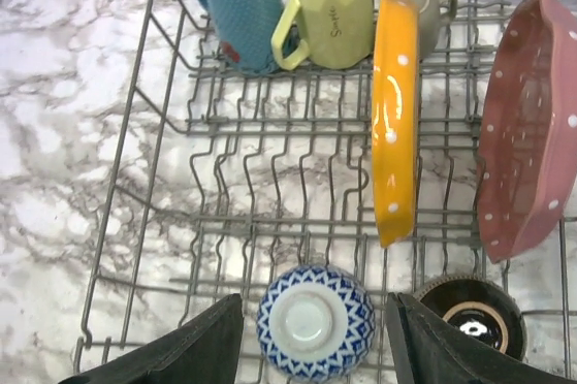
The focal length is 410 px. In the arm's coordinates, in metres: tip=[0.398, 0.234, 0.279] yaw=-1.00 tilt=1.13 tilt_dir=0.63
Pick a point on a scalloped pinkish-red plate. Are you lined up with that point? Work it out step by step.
Scalloped pinkish-red plate: at (542, 167)
Spot straight below the gripper: (362, 335)
Offset right in the picture ≈ 0.119 m
Offset up in the picture ≈ 0.087 m
Picture right, in the arm's axes = (cos(yaw), sin(yaw)) = (cos(-1.00), sin(-1.00)) = (0.540, -0.841)
Picture up, in the arm's axes = (-sin(yaw), cos(yaw)) = (0.841, 0.540)
Move = offset right * picture right + offset up * picture up = 0.119 * (0.540, -0.841) + 0.087 * (0.841, 0.540) = (0.137, -0.053) m
Target = tip + move = (0.398, 0.234) + (0.137, -0.053) = (0.535, 0.181) m
Length of the move = sqrt(0.137^2 + (-0.053)^2) = 0.147 m
Lined up (within 0.02 m)? 0.147 >= 0.02, so no
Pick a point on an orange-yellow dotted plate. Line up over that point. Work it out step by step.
Orange-yellow dotted plate: at (395, 49)
Spot straight below the gripper: (362, 335)
Offset right in the picture ≈ 0.038 m
Offset up in the picture ≈ 0.161 m
Picture right, in the arm's axes = (cos(yaw), sin(yaw)) = (cos(-1.00), sin(-1.00)) = (0.540, -0.841)
Picture up, in the arm's axes = (-sin(yaw), cos(yaw)) = (0.841, 0.540)
Move = offset right * picture right + offset up * picture up = 0.038 * (0.540, -0.841) + 0.161 * (0.841, 0.540) = (0.156, 0.055) m
Target = tip + move = (0.398, 0.234) + (0.156, 0.055) = (0.554, 0.289) m
Length of the move = sqrt(0.156^2 + 0.055^2) = 0.165 m
Already lined up (within 0.02 m)? 0.165 >= 0.02, so no
